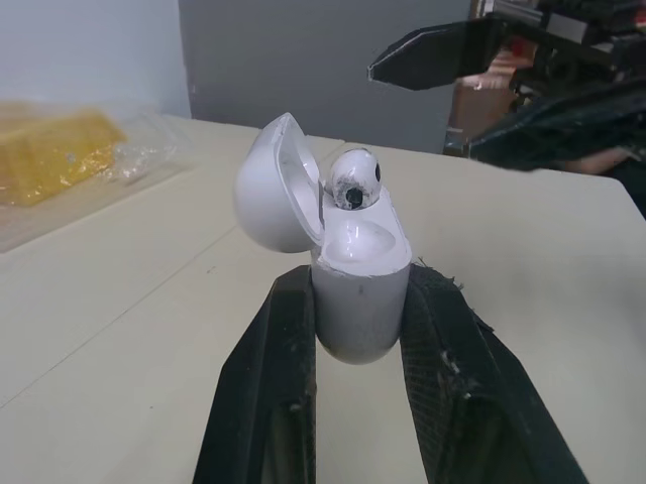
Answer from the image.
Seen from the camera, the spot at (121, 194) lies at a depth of 17 inches.
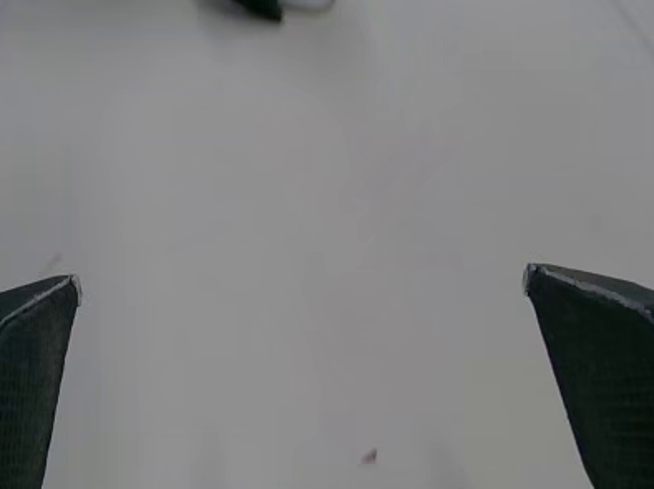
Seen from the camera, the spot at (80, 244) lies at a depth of 11 inches.
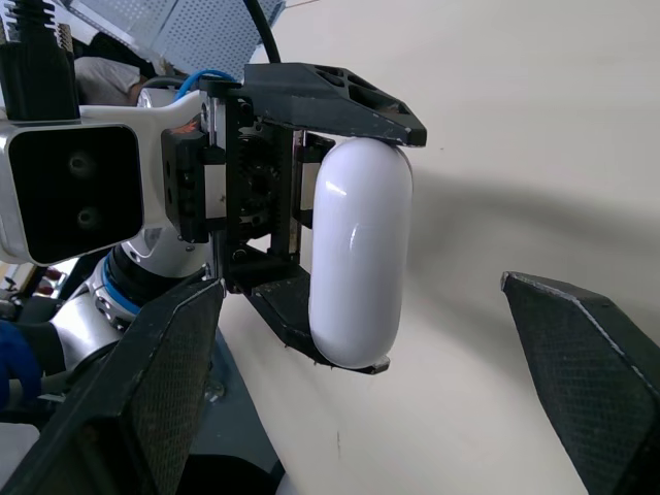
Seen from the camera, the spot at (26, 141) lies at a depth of 5 inches.
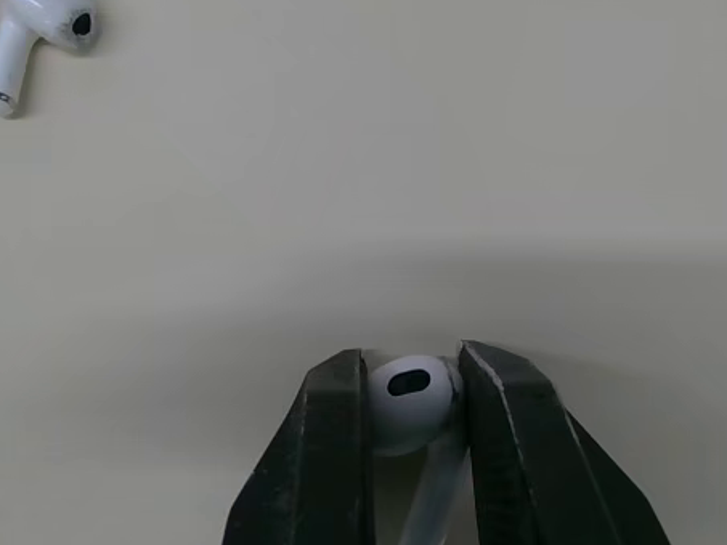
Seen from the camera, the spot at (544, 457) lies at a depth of 3 inches.
